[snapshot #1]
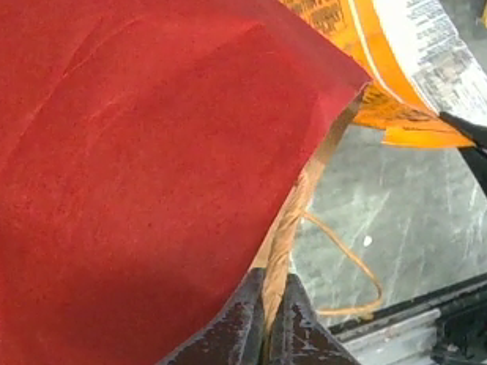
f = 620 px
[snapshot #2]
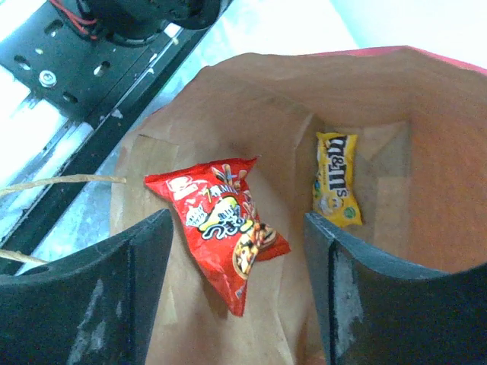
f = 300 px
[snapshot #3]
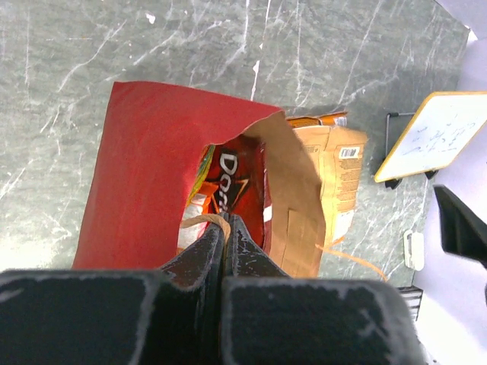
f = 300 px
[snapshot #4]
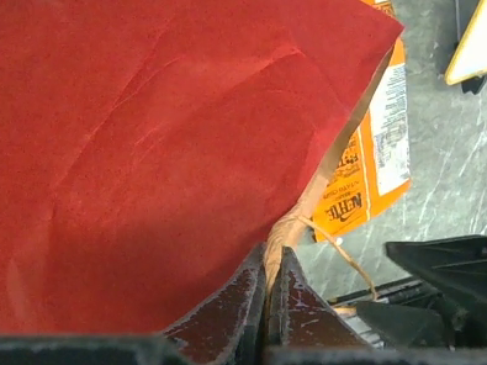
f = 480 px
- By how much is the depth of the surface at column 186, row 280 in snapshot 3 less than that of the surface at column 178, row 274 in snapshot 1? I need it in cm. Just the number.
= 8
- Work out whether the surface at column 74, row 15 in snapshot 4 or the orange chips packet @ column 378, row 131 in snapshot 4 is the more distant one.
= orange chips packet @ column 378, row 131 in snapshot 4
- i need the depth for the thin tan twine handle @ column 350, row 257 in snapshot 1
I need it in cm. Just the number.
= 57
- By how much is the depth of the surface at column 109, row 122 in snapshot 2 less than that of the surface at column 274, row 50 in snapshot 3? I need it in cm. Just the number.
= 27
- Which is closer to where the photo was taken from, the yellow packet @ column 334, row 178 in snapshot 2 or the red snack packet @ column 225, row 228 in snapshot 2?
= red snack packet
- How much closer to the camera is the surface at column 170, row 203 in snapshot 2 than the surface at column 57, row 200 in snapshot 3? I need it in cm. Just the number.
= 15
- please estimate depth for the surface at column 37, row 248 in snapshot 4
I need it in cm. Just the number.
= 17
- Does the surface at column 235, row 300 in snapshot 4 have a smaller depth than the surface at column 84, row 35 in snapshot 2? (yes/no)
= yes
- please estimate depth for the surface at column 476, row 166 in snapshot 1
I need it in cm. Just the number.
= 43
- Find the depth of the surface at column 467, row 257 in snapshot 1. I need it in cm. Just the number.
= 66
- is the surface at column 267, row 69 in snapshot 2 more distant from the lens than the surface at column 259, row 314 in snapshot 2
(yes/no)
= no
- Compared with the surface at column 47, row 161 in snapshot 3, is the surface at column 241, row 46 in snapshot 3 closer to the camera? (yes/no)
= no
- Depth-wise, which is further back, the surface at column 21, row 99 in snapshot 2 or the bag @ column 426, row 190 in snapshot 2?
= bag @ column 426, row 190 in snapshot 2
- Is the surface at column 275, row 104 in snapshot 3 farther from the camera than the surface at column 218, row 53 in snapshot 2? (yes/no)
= yes
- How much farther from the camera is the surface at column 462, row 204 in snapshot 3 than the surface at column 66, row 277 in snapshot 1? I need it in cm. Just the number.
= 17
